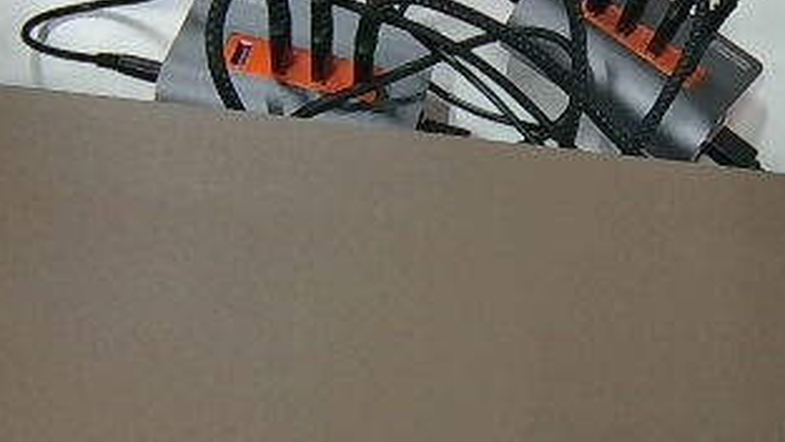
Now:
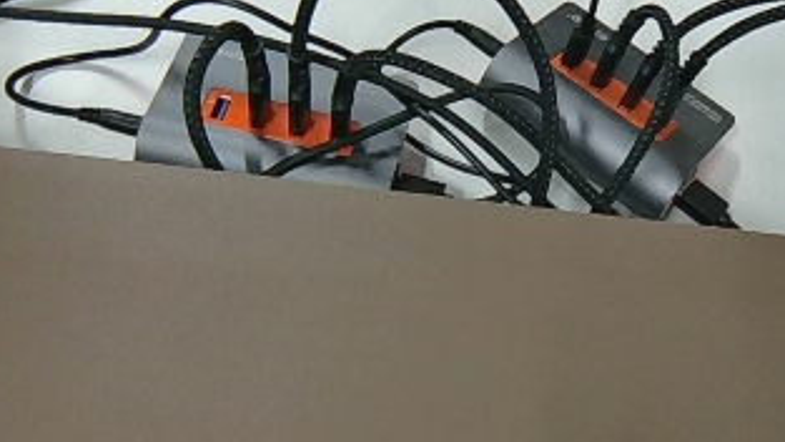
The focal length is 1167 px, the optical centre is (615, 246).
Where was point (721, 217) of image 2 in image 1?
[750, 163]
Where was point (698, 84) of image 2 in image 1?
[726, 30]
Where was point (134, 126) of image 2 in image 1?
[153, 72]
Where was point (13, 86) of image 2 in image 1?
[30, 33]
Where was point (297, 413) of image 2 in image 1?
[324, 354]
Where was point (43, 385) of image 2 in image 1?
[66, 326]
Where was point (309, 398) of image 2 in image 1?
[336, 339]
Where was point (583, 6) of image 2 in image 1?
out of view
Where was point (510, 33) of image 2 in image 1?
out of view
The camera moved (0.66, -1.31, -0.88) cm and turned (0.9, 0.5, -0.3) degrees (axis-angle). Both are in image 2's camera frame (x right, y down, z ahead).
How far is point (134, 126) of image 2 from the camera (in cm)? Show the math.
Match in image 1: (153, 72)
Lens distortion: small
Corrected for the turn = (153, 72) rotated by (-0.9, -0.5, 0.3) degrees = (143, 88)
Shift in y = 88 - 126 = -38 px
Pixels from centre = 88 - 246 = -158 px
Depth = (focal length · move down - pixels from centre · move ahead) / shift = (1167 · (-1.31) - (-158) · (-0.88)) / (-38) = (-1528.77 - 139.04) / (-38) = -1667.81 / (-38) = 43.9 cm
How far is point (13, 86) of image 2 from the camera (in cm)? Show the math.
Match in image 1: (30, 33)
Lens distortion: small
Corrected for the turn = (30, 33) rotated by (-0.9, -0.5, 0.3) degrees = (20, 48)
Shift in y = 48 - 86 = -38 px
Pixels from centre = 48 - 246 = -198 px
Depth = (focal length · move down - pixels from centre · move ahead) / shift = (1167 · (-1.31) - (-198) · (-0.88)) / (-38) = (-1528.77 - 174.24) / (-38) = -1703.01 / (-38) = 44.8 cm
